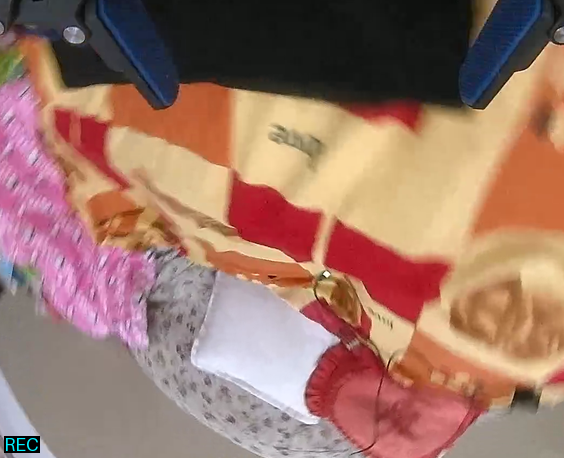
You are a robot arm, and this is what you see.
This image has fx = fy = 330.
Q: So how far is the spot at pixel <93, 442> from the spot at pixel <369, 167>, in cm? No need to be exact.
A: 162 cm
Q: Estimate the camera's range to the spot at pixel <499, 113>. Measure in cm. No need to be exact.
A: 16 cm
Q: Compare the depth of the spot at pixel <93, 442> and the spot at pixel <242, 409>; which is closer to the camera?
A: the spot at pixel <242, 409>
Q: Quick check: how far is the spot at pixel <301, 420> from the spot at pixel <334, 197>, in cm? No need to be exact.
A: 76 cm
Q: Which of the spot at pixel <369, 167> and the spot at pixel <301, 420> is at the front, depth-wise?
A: the spot at pixel <369, 167>
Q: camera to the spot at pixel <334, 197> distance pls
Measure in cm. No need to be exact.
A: 28 cm
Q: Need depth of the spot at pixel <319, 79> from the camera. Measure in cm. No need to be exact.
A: 21 cm
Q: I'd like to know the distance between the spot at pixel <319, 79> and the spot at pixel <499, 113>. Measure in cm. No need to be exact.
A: 12 cm
